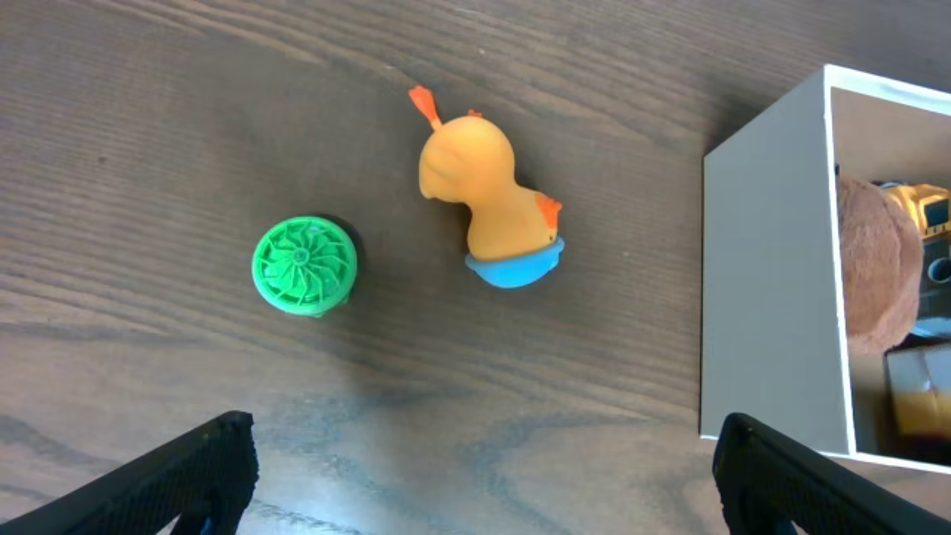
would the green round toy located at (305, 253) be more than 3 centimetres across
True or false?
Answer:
True.
